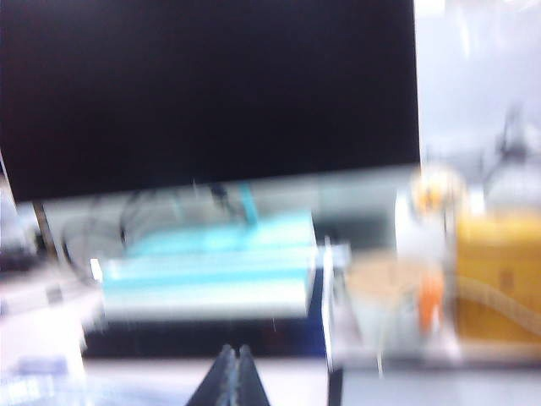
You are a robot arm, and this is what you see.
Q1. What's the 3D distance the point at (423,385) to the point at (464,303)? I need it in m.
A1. 0.114 m

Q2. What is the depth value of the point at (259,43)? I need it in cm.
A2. 43.3 cm

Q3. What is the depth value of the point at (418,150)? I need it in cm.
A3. 44.2 cm

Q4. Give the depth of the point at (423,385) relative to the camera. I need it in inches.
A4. 12.9 in

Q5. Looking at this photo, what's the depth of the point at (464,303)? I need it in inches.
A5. 15.8 in

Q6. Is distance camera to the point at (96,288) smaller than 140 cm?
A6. yes

